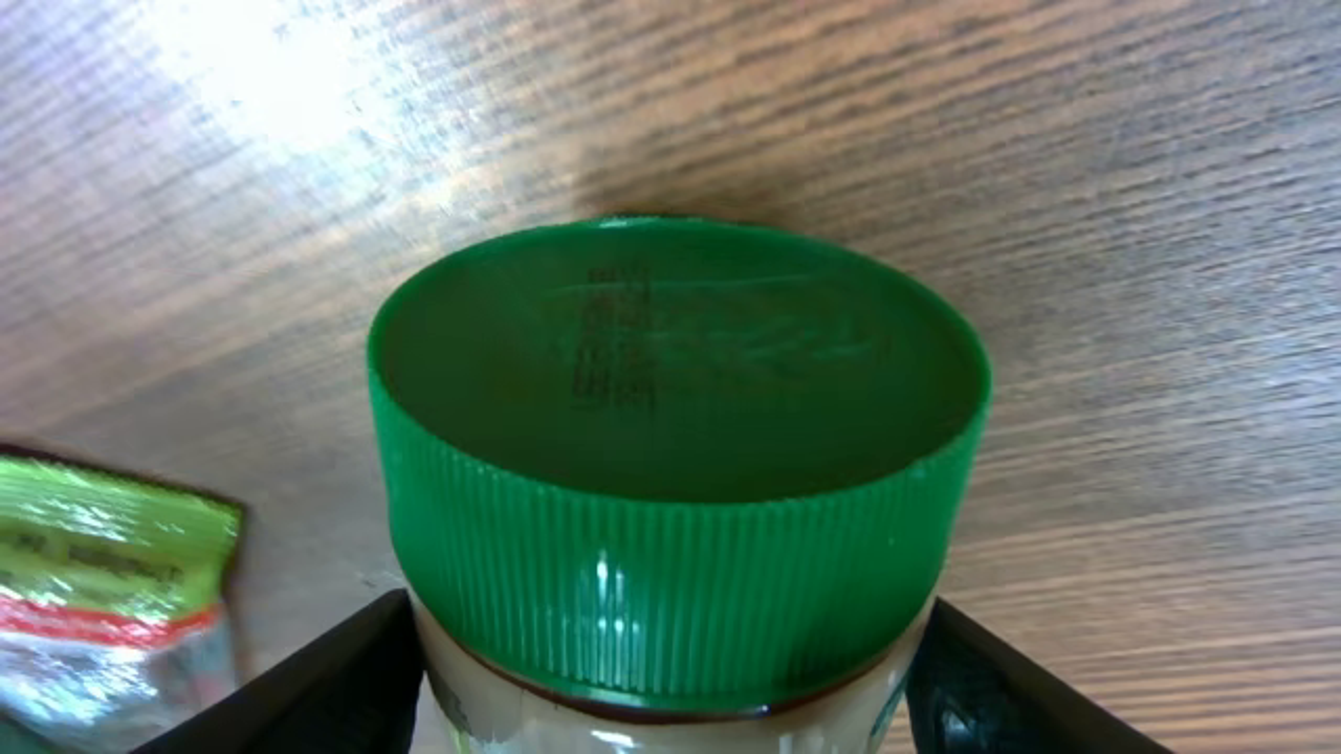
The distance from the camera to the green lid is 0.067 m.
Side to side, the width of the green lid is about 0.059 m.
